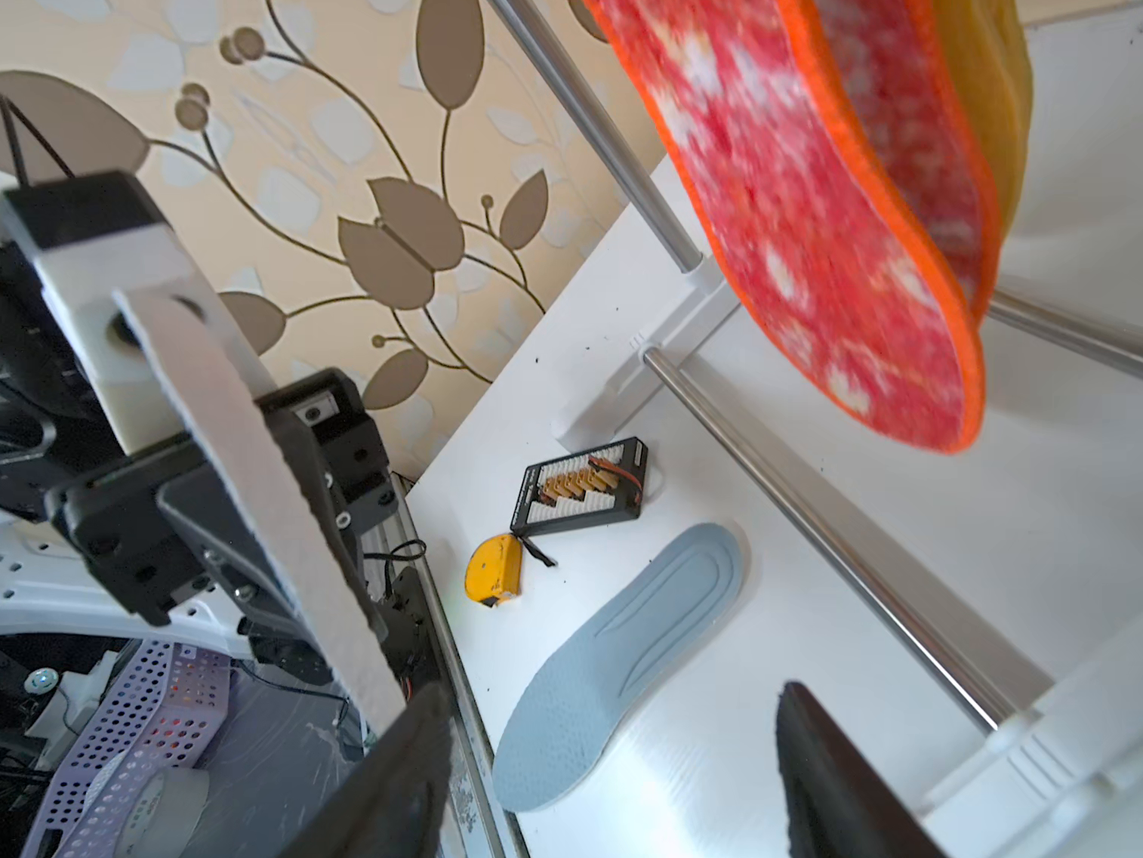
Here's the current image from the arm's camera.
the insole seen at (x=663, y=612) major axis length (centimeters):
24.8
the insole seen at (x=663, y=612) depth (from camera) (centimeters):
36.1
